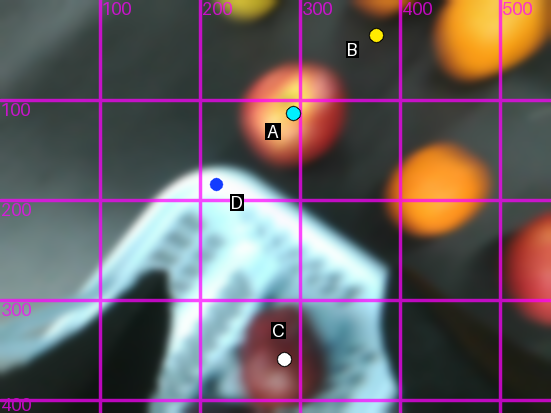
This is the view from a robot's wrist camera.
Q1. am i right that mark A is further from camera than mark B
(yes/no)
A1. No

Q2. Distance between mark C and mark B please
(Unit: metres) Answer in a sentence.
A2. The direct distance between mark C and mark B works out to 0.383 meters.

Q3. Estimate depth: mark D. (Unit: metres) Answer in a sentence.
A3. Seen from the camera, mark D lies at a depth of 0.313 meters.

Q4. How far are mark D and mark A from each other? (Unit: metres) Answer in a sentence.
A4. The segment joining mark D and mark A has a length of 0.121 meters.

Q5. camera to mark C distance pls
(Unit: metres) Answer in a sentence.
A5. Relative to the camera, mark C sits at a depth of 0.334 meters.

